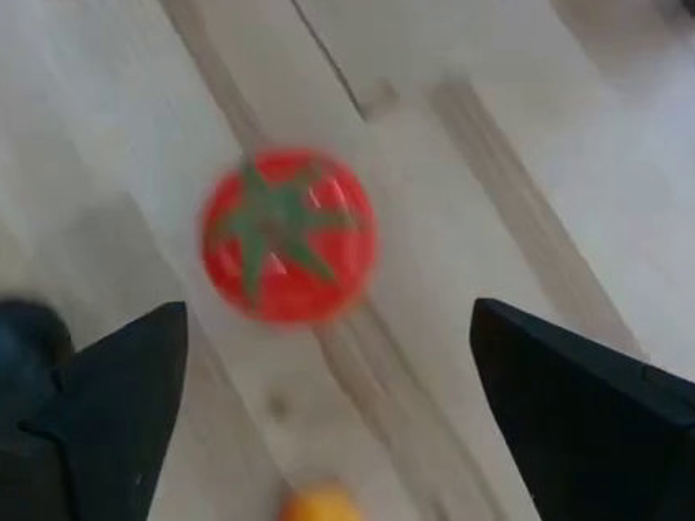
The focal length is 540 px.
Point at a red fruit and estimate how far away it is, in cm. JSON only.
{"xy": [289, 218], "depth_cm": 14.6}
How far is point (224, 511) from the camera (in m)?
0.181
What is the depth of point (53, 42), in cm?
20.2
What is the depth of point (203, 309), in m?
0.190
